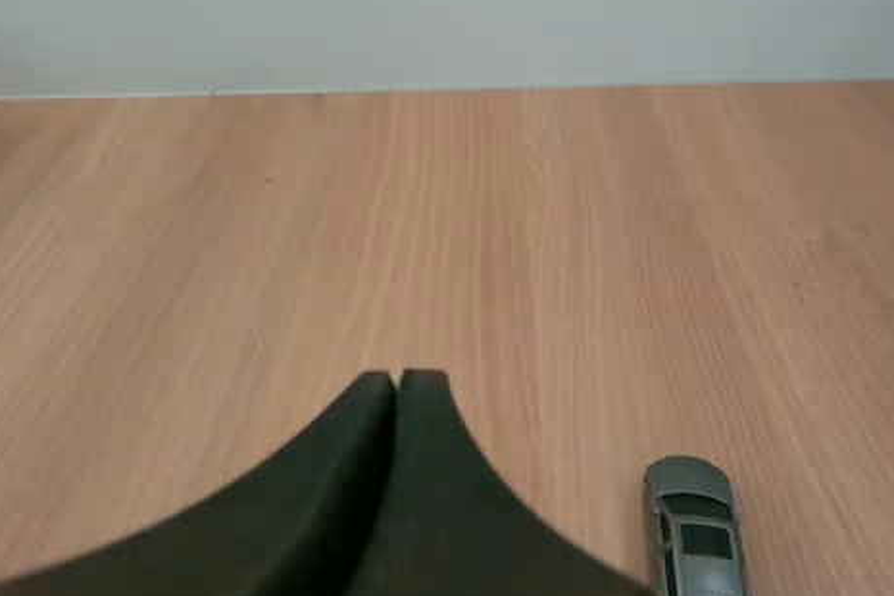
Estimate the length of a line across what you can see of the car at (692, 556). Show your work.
Actual span ≈ 2.4 cm
Edge pixels: (653, 564), (740, 548)
Span in pixels = √((740 - 653)² + (564 - 548)²) = 88 px
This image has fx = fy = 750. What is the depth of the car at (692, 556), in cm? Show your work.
Distance from the camera = focal length · actual span / span in pixels = 750 · 2.4 / 88 = 20.5 cm
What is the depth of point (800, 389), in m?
0.276
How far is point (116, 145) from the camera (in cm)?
43.4
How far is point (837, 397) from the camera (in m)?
0.273
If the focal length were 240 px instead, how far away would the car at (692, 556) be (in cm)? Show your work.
Distance from the camera = focal length · actual span / span in pixels = 240 · 2.4 / 88 = 6.5 cm
